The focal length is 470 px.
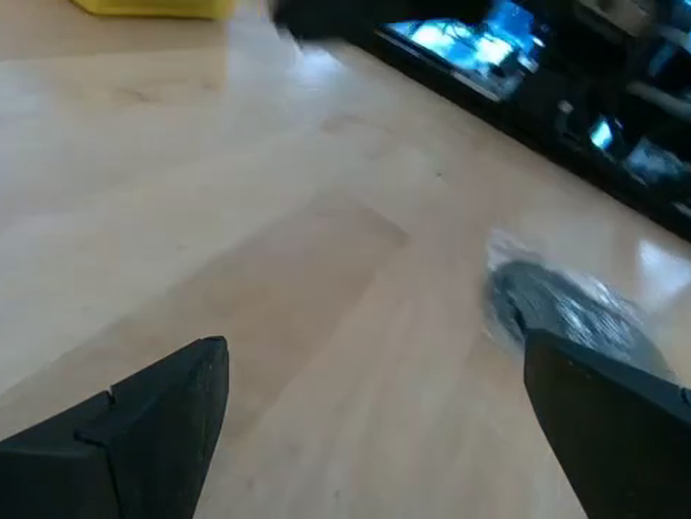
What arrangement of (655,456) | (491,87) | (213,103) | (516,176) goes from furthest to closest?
(491,87)
(516,176)
(213,103)
(655,456)

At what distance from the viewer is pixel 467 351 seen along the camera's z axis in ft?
0.592

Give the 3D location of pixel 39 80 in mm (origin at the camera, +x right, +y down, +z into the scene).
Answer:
(-138, -81, 205)

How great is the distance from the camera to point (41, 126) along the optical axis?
0.589 ft

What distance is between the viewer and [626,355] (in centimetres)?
21.9

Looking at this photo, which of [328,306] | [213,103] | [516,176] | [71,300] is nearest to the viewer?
[71,300]

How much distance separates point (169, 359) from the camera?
3.48 inches

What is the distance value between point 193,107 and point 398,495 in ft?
0.685

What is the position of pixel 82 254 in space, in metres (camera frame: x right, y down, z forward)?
(-0.081, -0.002, 0.140)

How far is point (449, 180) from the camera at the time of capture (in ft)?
1.014

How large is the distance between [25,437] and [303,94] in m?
0.295

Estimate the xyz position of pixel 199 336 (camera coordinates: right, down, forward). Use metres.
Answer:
(-0.043, 0.023, 0.135)

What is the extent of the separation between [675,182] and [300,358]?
0.443 m

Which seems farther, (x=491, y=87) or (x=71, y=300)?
(x=491, y=87)

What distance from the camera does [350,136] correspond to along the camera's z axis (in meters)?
0.297

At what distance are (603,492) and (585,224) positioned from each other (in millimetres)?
307

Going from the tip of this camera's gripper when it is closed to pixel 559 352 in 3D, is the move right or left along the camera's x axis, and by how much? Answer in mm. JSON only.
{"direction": "right", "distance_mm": 36}

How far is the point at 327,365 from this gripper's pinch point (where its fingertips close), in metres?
0.041

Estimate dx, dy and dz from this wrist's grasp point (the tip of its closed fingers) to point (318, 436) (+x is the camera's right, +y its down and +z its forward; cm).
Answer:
(-1.4, 2.8, 1.6)

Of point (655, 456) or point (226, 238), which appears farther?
point (226, 238)

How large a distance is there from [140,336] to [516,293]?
0.168m

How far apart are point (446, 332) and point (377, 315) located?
0.098ft

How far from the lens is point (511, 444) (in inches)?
6.02

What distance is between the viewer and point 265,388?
0.131 m

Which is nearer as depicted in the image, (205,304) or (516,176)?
(205,304)

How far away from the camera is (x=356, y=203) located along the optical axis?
0.234 metres

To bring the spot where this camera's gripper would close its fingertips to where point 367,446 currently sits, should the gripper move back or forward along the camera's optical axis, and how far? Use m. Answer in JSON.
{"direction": "forward", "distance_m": 0.021}
